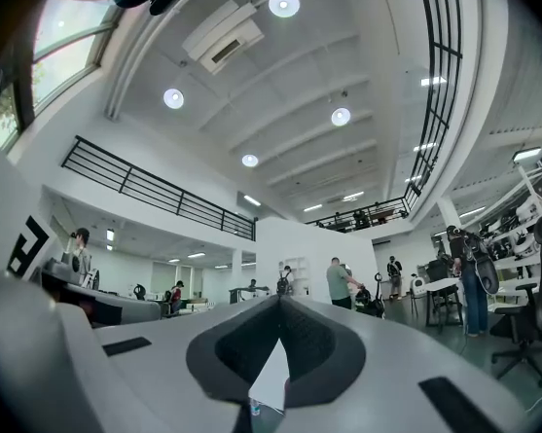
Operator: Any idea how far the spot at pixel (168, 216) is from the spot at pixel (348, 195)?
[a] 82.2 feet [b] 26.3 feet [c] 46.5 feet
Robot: b
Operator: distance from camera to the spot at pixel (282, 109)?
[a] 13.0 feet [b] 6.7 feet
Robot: a
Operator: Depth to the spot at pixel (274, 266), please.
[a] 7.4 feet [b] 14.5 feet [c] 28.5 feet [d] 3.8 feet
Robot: b
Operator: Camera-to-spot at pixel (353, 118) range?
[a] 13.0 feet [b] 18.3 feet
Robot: a
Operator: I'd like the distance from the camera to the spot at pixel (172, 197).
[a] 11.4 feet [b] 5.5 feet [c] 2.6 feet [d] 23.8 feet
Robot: a
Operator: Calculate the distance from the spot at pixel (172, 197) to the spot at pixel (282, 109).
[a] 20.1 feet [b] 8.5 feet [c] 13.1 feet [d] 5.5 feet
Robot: c
